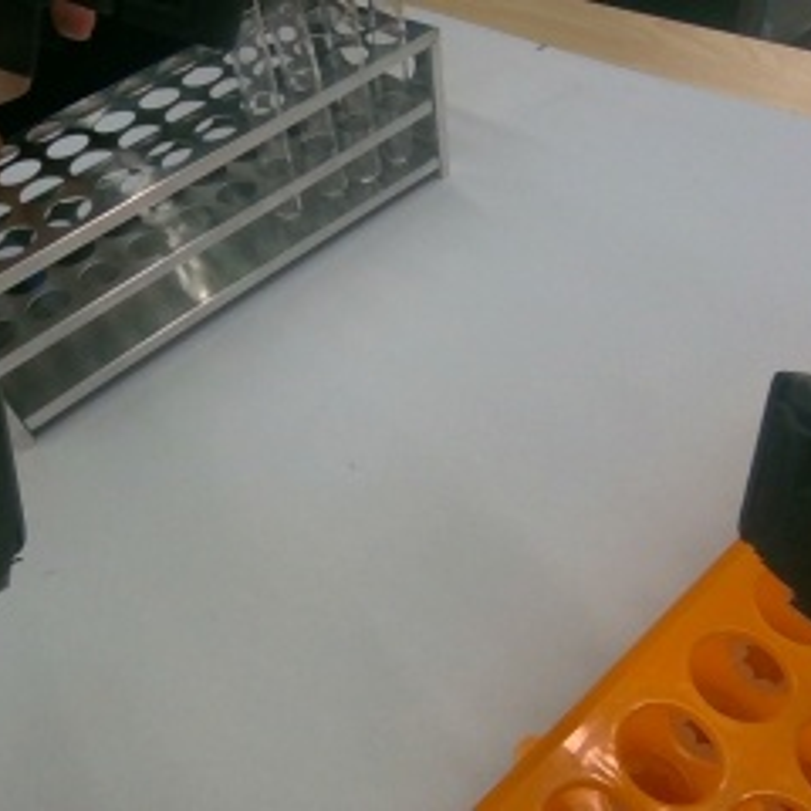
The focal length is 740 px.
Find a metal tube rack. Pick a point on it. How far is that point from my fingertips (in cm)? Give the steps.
Where the fingertips would meet: pixel (384, 448), depth: about 11.2 cm
Metal tube rack: pixel (62, 255), depth: about 26.6 cm
Forward = object depth - fingertip depth = 26.6 - 11.2 = 15.4 cm
Right of the fingertips: about -10.5 cm
Down from the fingertips: about -6.1 cm
Total distance = sqrt(forward^2 + right^2 + down^2) = sqrt(15.4^2 + (-10.5)^2 + (-6.1)^2) = 19.6 cm
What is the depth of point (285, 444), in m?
0.28
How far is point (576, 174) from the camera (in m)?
0.35
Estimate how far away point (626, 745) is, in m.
0.14
